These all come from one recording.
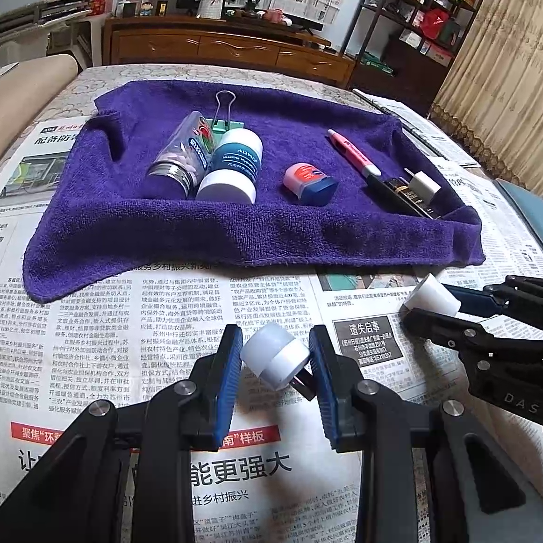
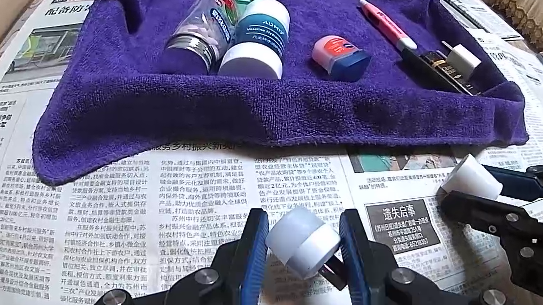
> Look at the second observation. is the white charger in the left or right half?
right
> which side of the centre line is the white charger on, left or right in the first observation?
right
